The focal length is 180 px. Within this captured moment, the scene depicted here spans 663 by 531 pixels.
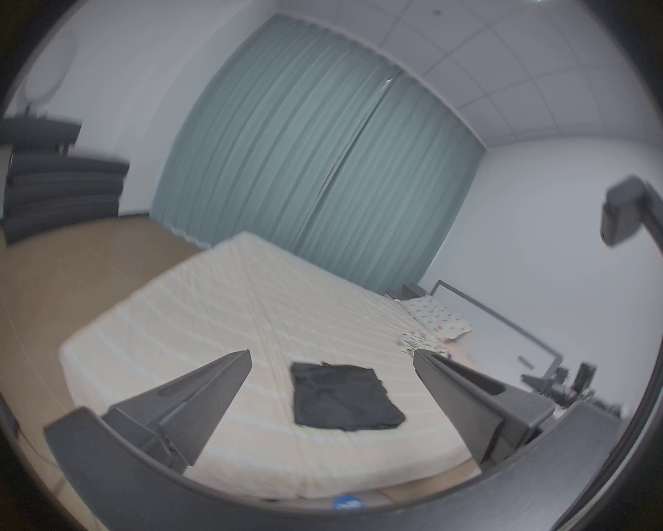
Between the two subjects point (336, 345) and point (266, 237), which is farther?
point (266, 237)

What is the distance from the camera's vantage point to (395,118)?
157.9 cm

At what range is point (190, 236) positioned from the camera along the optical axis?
1.623m

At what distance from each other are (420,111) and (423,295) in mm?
2215

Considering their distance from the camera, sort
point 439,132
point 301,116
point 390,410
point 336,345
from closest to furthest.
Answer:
point 390,410
point 336,345
point 301,116
point 439,132

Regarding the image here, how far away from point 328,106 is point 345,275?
182.0 centimetres

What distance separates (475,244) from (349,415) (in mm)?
2112

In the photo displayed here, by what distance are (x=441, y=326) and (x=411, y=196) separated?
1418mm

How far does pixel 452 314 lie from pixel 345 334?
1330 mm

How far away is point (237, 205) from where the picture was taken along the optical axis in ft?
5.339

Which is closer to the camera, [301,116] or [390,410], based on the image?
[390,410]

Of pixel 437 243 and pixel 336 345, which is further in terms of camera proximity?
pixel 437 243

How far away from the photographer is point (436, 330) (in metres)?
1.310

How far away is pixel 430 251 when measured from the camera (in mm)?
2132

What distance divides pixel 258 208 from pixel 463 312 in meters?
2.247

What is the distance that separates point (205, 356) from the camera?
1.053ft

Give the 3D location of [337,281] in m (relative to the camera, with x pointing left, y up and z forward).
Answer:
(-0.062, -0.130, 1.501)

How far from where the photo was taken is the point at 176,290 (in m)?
0.420

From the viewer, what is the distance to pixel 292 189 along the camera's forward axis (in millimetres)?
1670

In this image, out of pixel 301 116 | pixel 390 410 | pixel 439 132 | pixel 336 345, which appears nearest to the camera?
pixel 390 410

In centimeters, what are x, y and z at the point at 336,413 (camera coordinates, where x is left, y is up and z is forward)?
(-1.3, -34.0, 34.1)

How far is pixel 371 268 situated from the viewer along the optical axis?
6.715ft

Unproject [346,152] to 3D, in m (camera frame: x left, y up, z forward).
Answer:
(-0.163, 1.147, 1.632)
